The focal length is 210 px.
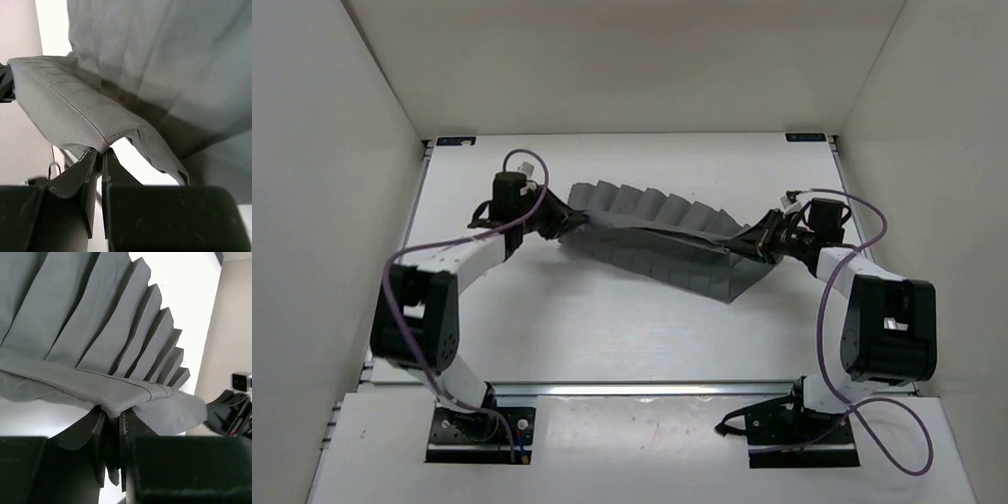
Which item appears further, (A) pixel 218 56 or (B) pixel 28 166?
(B) pixel 28 166

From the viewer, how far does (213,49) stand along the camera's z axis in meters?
0.176

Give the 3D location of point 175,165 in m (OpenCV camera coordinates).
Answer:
(0.047, 0.038, 0.201)

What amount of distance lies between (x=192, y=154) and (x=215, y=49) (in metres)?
0.100

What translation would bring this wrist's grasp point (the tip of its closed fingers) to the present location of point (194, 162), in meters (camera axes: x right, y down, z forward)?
(0.088, 0.018, 0.066)

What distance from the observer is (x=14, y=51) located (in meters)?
0.739

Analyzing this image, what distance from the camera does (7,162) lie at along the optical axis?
0.834 m

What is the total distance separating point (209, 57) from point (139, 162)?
0.182 metres

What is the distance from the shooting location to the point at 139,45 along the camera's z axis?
24.2cm

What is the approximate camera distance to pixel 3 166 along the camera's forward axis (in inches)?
32.69

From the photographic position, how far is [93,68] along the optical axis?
0.346 metres

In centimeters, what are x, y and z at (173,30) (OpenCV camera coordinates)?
(4.4, -8.9, 19.6)

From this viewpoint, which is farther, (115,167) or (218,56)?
(218,56)

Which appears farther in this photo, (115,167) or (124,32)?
(124,32)

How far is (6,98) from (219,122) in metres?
0.387

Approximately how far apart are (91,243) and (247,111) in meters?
0.679

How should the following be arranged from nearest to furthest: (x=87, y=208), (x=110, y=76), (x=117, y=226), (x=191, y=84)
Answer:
(x=117, y=226) < (x=87, y=208) < (x=191, y=84) < (x=110, y=76)

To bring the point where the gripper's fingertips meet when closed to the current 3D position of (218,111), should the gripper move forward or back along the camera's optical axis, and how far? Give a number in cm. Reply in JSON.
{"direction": "forward", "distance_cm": 3.4}

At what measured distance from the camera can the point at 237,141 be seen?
0.179m

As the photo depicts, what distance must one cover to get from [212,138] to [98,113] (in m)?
0.107

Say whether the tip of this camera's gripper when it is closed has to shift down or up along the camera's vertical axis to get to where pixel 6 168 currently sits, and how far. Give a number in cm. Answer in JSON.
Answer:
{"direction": "down", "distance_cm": 16.2}

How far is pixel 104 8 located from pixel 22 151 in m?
0.760

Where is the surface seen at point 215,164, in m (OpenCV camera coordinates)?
(0.083, 0.036, 0.198)

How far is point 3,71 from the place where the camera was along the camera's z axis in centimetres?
38.3

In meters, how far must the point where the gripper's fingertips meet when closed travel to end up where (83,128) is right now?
0.028

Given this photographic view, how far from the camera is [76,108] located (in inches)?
7.37

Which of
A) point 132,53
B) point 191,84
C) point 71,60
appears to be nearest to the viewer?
point 191,84
